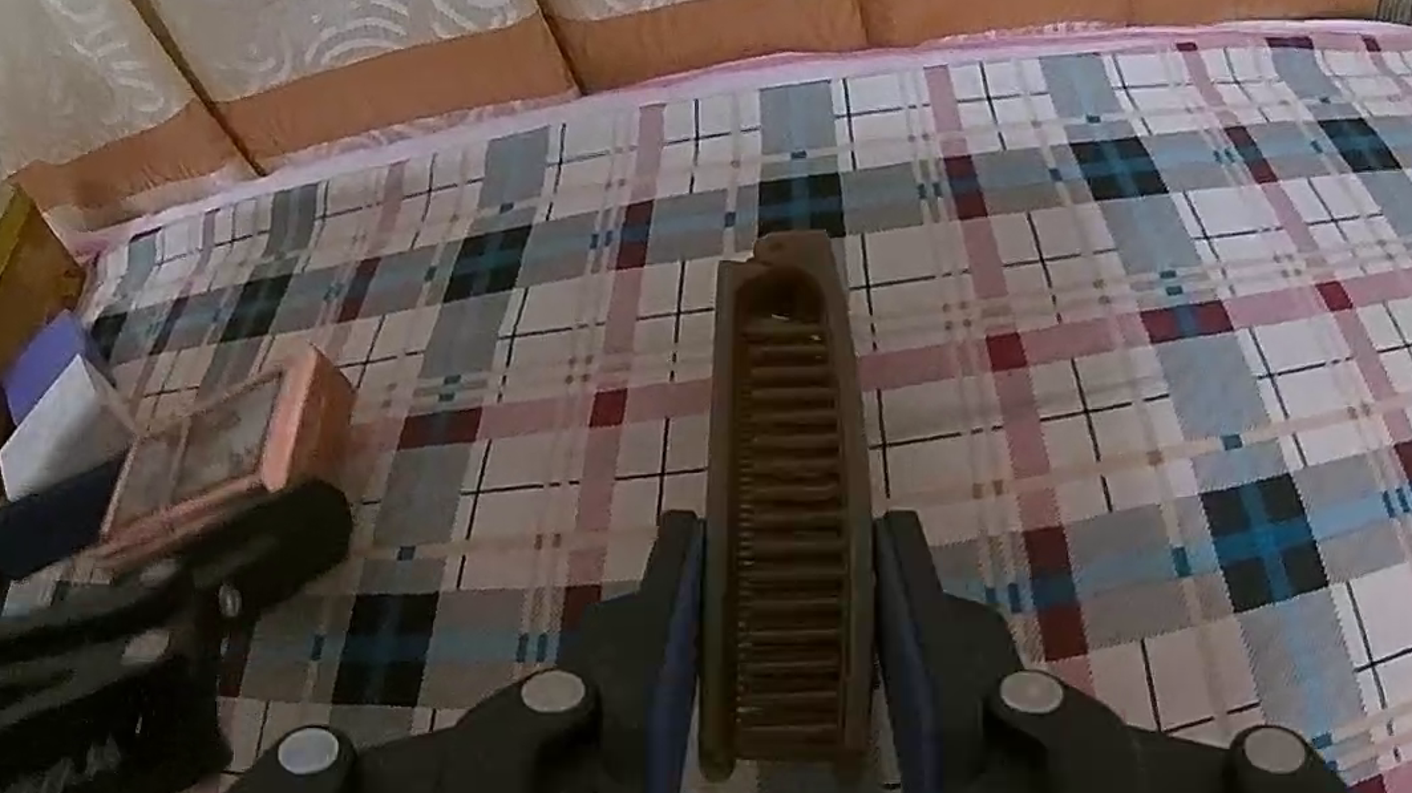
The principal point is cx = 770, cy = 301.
Using a camera-centered coordinate system with x right, y forward, z up, where is the brown comb, in inches?
(0.0, 4.7, -1.1)
